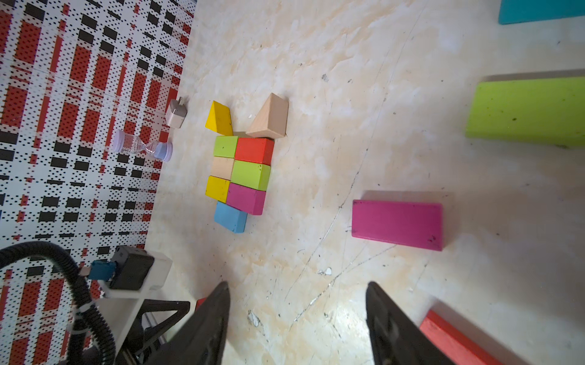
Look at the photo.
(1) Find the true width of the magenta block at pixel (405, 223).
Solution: Something like 2.7 cm.
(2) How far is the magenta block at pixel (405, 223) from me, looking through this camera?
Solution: 14.2 cm or so.
